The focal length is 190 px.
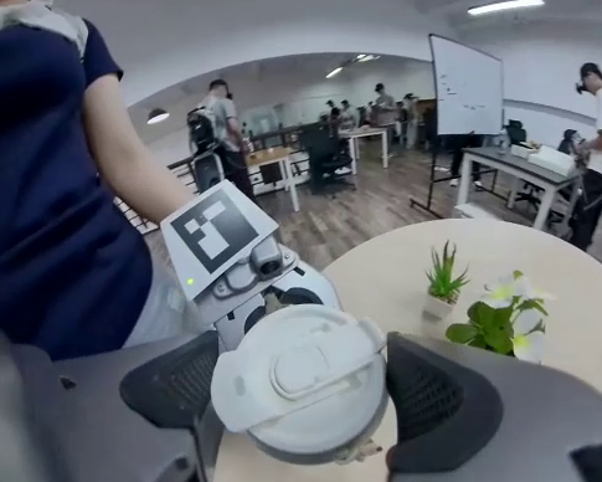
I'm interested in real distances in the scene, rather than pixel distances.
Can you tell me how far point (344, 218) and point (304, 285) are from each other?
6.425ft

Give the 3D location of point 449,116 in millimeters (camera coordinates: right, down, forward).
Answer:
(1323, -1113, 1227)

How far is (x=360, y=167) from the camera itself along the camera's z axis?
137.31 inches

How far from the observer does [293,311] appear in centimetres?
10.1

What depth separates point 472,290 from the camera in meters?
0.278

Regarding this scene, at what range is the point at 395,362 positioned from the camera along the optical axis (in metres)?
0.067

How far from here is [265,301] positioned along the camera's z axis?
6.44 inches

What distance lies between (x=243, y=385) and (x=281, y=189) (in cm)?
326.5

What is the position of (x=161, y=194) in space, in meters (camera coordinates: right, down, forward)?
(-0.206, -0.069, 0.237)

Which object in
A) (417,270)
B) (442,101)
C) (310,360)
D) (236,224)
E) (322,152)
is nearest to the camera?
(310,360)

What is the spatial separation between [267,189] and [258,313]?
3.170 m

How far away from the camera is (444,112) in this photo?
1.205 metres

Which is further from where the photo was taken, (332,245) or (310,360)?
(332,245)

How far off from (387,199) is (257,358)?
2.495m

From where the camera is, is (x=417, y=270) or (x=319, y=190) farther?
(x=319, y=190)

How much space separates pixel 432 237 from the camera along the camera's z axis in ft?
1.388

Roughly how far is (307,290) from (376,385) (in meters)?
0.103

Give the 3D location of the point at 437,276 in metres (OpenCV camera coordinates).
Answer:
(0.201, 0.052, 0.239)

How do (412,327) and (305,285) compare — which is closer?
(305,285)

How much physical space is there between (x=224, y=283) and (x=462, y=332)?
24.5 cm

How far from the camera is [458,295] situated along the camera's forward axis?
0.232 meters

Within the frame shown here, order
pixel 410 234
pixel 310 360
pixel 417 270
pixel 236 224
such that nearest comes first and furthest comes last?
pixel 310 360
pixel 236 224
pixel 417 270
pixel 410 234

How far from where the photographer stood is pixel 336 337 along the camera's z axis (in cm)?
8.6
